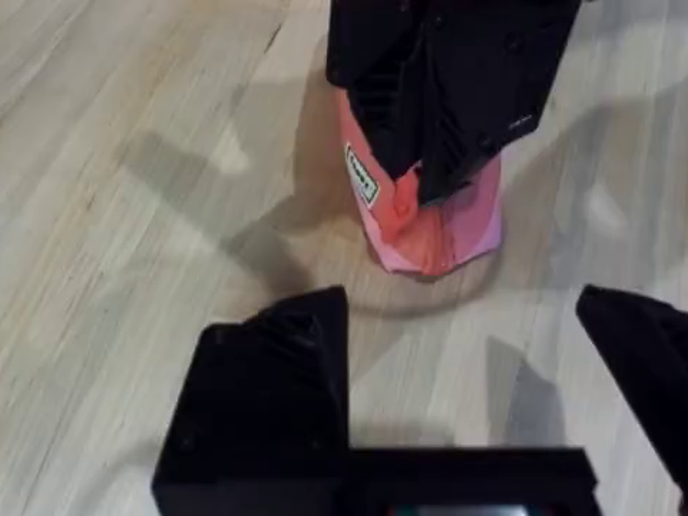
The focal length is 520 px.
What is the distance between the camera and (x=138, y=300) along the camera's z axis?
0.309 metres

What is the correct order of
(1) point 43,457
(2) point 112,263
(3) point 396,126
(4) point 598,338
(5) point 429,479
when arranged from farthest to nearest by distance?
(2) point 112,263, (1) point 43,457, (3) point 396,126, (4) point 598,338, (5) point 429,479

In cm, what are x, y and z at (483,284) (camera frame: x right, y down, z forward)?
(8.8, 1.7, 32.7)

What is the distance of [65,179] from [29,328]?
0.319 ft

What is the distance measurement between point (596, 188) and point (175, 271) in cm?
28.5

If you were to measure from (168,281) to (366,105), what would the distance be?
164mm

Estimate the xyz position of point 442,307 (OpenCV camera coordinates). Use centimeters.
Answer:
(6.0, 3.0, 32.0)

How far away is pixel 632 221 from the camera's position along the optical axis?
0.351 m

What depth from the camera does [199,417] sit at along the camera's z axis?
0.134m

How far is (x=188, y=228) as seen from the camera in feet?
1.076

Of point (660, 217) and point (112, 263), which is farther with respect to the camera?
point (660, 217)

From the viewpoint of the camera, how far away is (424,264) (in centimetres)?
29.9

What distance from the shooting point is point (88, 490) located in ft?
0.890

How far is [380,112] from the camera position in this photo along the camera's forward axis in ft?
0.762

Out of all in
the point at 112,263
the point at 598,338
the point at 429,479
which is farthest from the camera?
the point at 112,263

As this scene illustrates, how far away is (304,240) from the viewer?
1.084 feet

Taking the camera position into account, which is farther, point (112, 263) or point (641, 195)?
point (641, 195)

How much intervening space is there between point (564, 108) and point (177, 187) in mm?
279

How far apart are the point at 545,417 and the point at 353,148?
0.191 m

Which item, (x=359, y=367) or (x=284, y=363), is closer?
(x=284, y=363)

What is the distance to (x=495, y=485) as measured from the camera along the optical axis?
3.93 inches

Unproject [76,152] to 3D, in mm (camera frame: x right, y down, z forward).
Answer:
(-174, -69, 342)

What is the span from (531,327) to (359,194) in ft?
0.437
